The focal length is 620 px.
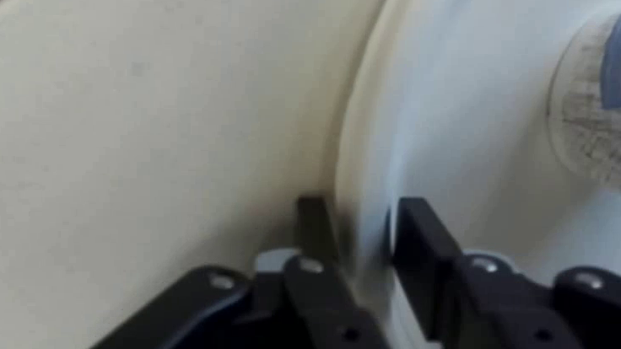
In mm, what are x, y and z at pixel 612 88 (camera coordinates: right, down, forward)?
(89, -26, 195)

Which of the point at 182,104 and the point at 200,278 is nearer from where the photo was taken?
the point at 200,278

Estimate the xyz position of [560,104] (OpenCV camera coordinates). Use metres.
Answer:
(0.080, -0.023, 0.210)

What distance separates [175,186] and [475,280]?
0.074 meters

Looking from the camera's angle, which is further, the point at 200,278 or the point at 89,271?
the point at 89,271

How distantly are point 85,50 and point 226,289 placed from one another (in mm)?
63

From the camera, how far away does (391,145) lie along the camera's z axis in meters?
0.162

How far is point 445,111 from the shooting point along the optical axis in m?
0.192

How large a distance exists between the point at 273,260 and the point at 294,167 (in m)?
0.034

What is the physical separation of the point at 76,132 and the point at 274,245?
0.211 feet

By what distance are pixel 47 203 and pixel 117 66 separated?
36 millimetres

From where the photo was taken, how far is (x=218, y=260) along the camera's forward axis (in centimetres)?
16.6

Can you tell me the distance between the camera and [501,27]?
192mm

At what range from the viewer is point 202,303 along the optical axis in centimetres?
11.1

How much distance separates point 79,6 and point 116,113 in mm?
25

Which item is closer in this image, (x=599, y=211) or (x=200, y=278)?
(x=200, y=278)

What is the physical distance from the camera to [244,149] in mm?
161

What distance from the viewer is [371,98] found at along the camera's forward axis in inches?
6.23

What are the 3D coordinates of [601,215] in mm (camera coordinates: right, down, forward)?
(108, 15, 244)

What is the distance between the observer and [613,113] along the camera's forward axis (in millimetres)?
194

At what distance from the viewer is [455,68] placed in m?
0.188

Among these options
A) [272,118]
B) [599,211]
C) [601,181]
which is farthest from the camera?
[599,211]

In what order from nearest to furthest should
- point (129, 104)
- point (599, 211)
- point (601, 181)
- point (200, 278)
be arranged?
point (200, 278)
point (129, 104)
point (601, 181)
point (599, 211)
